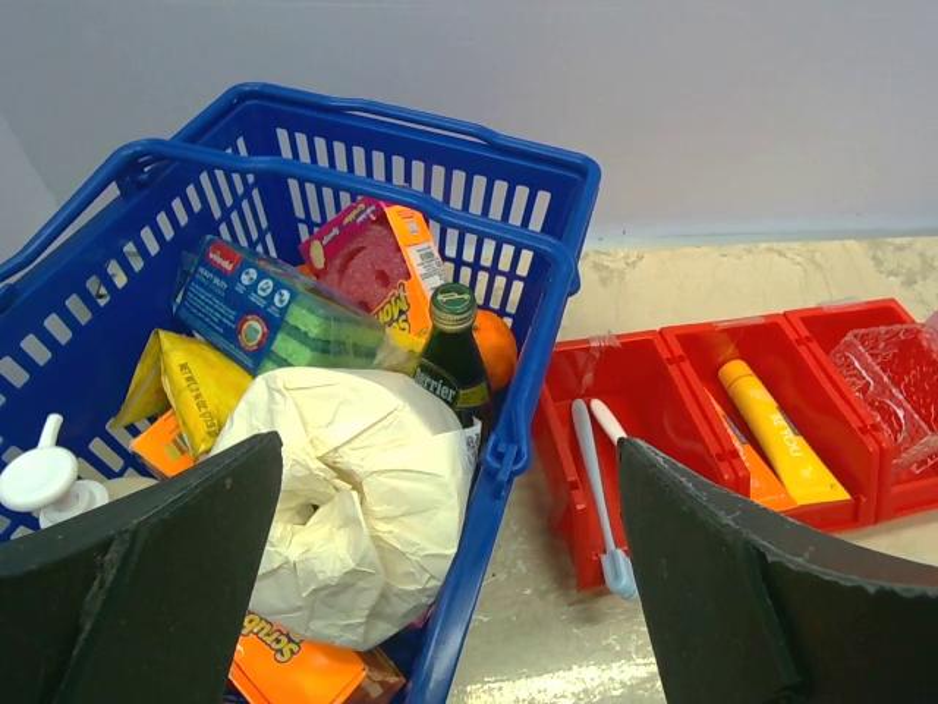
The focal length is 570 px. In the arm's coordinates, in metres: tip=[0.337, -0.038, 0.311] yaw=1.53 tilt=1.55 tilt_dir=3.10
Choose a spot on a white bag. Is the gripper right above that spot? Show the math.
White bag: at (362, 541)
Where the gripper would land: (445, 582)
Error right in the image ≈ -0.031 m
Error up in the image ≈ 0.010 m
Image right, in the arm's axes = (cos(yaw), sin(yaw)) = (cos(1.53), sin(1.53)) = (0.041, 0.999)
Image up, in the arm's axes = (-sin(yaw), cos(yaw)) = (-0.999, 0.041)
Move = error right × image right + error up × image up = -0.031 × (0.041, 0.999) + 0.010 × (-0.999, 0.041) = (-0.011, -0.031) m
New position = tip + move = (0.337, -0.038) + (-0.011, -0.031) = (0.326, -0.069) m
Distance to move = √((-0.011)² + (-0.031)²) = 0.033 m
Lined up (within 0.02 m)? 0.033 ≥ 0.02, so no
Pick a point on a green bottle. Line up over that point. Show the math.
Green bottle: at (450, 370)
Where the gripper would land: (445, 582)
Error right in the image ≈ 0.000 m
Error up in the image ≈ 0.149 m
Image right, in the arm's axes = (cos(yaw), sin(yaw)) = (cos(1.53), sin(1.53)) = (0.041, 0.999)
Image up, in the arm's axes = (-sin(yaw), cos(yaw)) = (-0.999, 0.041)
Move = error right × image right + error up × image up = 0.000 × (0.041, 0.999) + 0.149 × (-0.999, 0.041) = (-0.149, 0.006) m
New position = tip + move = (0.337, -0.038) + (-0.149, 0.006) = (0.188, -0.032) m
Distance to move = √((-0.149)² + 0.006²) = 0.149 m
Already lined up (within 0.02 m)? 0.149 ≥ 0.02, so no
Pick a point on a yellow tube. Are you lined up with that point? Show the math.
Yellow tube: at (802, 473)
Where the gripper would land: (445, 582)
Error right in the image ≈ 0.275 m
Error up in the image ≈ 0.137 m
Image right, in the arm's axes = (cos(yaw), sin(yaw)) = (cos(1.53), sin(1.53)) = (0.041, 0.999)
Image up, in the arm's axes = (-sin(yaw), cos(yaw)) = (-0.999, 0.041)
Move = error right × image right + error up × image up = 0.275 × (0.041, 0.999) + 0.137 × (-0.999, 0.041) = (-0.126, 0.280) m
New position = tip + move = (0.337, -0.038) + (-0.126, 0.280) = (0.211, 0.242) m
Distance to move = √((-0.126)² + 0.280²) = 0.307 m
Lined up (within 0.02 m)? 0.307 ≥ 0.02, so no
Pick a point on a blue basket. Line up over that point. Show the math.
Blue basket: at (506, 204)
Where the gripper would land: (445, 582)
Error right in the image ≈ 0.039 m
Error up in the image ≈ 0.290 m
Image right, in the arm's axes = (cos(yaw), sin(yaw)) = (cos(1.53), sin(1.53)) = (0.041, 0.999)
Image up, in the arm's axes = (-sin(yaw), cos(yaw)) = (-0.999, 0.041)
Move = error right × image right + error up × image up = 0.039 × (0.041, 0.999) + 0.290 × (-0.999, 0.041) = (-0.288, 0.051) m
New position = tip + move = (0.337, -0.038) + (-0.288, 0.051) = (0.049, 0.013) m
Distance to move = √((-0.288)² + 0.051²) = 0.292 m
Already lined up (within 0.02 m)? 0.292 ≥ 0.02, so no
